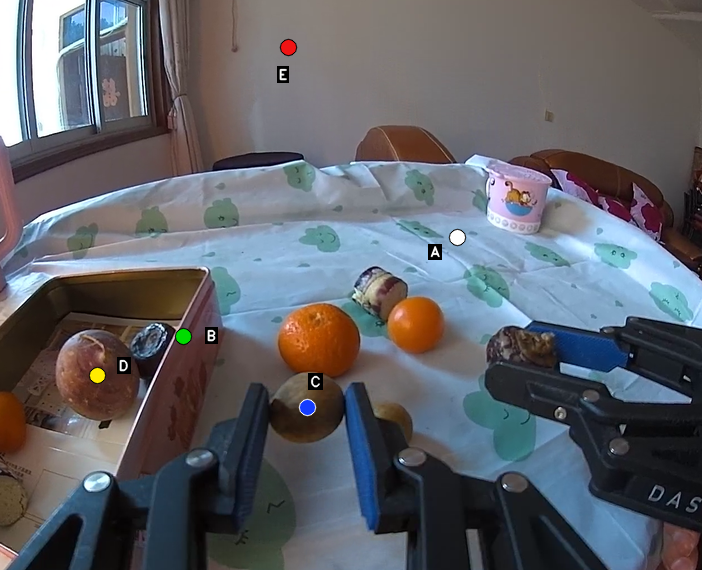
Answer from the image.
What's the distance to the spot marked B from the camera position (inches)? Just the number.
6.0
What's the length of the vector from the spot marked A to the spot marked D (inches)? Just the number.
15.5
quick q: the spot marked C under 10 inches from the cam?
Yes
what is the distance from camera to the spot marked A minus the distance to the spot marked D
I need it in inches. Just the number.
11.2
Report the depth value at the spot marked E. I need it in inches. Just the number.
79.5
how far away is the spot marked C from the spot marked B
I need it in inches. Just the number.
3.2
